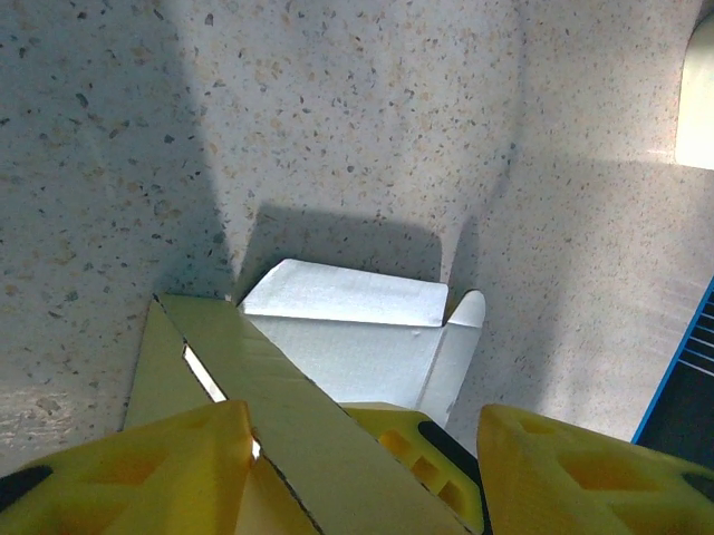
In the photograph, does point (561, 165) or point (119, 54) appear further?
point (561, 165)

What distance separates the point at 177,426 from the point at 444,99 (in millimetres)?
183

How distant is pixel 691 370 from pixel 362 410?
2.216 feet

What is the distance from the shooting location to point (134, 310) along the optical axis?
0.154 metres

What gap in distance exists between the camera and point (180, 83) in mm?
139

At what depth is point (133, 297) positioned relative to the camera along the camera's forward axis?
15.3cm

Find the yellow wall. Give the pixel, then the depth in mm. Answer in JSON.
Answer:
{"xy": [290, 412], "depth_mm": 100}

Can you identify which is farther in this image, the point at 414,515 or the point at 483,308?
the point at 483,308

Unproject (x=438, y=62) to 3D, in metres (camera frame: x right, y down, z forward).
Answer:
(0.037, -0.093, 0.196)

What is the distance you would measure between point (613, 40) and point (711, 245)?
0.384m

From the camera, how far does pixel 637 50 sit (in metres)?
0.288

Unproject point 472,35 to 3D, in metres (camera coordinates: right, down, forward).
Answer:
(0.054, -0.109, 0.202)

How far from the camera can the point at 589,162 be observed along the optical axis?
0.298 m

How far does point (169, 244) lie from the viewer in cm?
15.4

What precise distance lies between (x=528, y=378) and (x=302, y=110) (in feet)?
0.937

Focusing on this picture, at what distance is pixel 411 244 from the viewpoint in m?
0.223

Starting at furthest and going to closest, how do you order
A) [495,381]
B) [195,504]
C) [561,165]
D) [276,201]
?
[495,381] → [561,165] → [276,201] → [195,504]

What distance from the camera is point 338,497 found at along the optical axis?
0.075m
